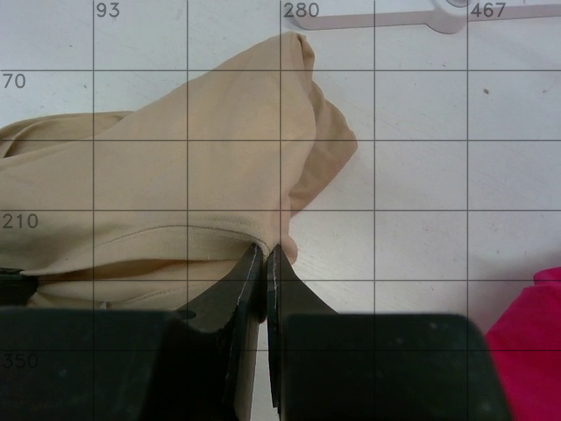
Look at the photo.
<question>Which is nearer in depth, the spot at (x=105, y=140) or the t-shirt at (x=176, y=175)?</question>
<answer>t-shirt at (x=176, y=175)</answer>
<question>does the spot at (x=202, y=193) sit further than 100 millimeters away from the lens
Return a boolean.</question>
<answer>true</answer>
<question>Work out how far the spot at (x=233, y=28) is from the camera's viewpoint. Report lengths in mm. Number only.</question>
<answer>362</answer>
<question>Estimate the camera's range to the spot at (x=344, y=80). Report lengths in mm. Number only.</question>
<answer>365</answer>
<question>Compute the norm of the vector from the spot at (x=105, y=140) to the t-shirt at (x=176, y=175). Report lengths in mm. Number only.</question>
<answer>79</answer>
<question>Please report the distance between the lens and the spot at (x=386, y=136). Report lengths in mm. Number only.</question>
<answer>356</answer>
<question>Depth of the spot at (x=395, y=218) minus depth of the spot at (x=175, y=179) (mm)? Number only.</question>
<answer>128</answer>
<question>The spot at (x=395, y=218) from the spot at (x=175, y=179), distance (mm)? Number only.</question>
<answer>220</answer>
